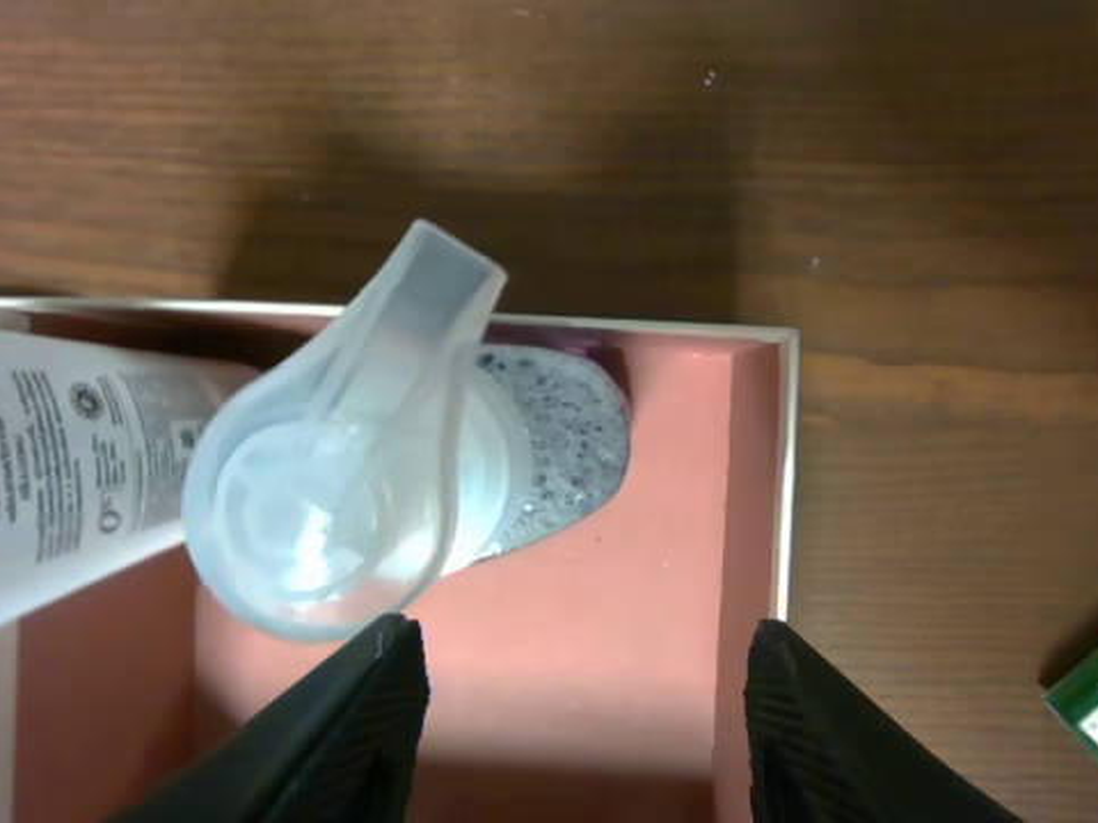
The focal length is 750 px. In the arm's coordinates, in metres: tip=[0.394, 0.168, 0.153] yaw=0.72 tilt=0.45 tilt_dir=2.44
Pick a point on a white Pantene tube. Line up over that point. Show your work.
White Pantene tube: pixel (26, 433)
Spot straight below the gripper: (610, 517)
Error right in the image: about -0.105 m
Error up in the image: about 0.030 m
Image right, in the arm's axes = (cos(yaw), sin(yaw)) = (cos(0.72), sin(0.72)) = (0.752, 0.659)
Image up, in the arm's axes = (-sin(yaw), cos(yaw)) = (-0.659, 0.752)
Move = error right * image right + error up * image up = -0.105 * (0.752, 0.659) + 0.030 * (-0.659, 0.752) = (-0.099, -0.047) m
Goal = tip + move = (0.394, 0.168) + (-0.099, -0.047) = (0.295, 0.121) m
Distance to move = sqrt((-0.099)^2 + (-0.047)^2) = 0.110 m
Lined up already (within 0.02 m)? 0.110 >= 0.02, so no
